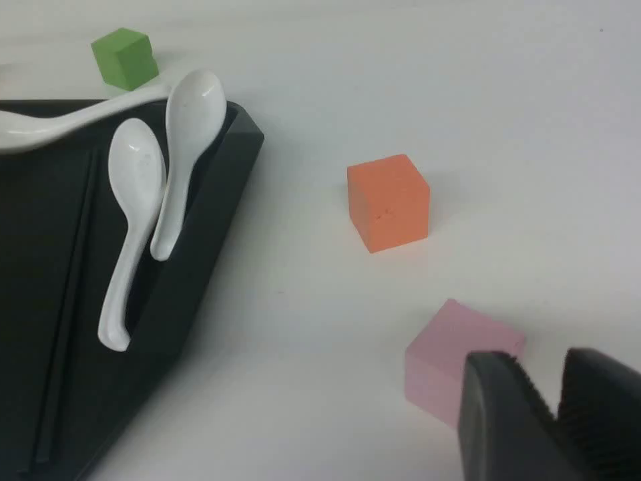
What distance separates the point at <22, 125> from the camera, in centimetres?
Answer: Its depth is about 43.7 cm.
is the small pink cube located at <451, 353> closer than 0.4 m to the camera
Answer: yes
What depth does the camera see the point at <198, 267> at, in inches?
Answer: 11.9 in or so.
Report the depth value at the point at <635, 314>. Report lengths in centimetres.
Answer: Maybe 29.8 cm.
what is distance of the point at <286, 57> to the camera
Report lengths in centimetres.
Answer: It's about 52.1 cm away.
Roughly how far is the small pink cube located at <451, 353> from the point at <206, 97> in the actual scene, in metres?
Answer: It comes to 0.271 m.
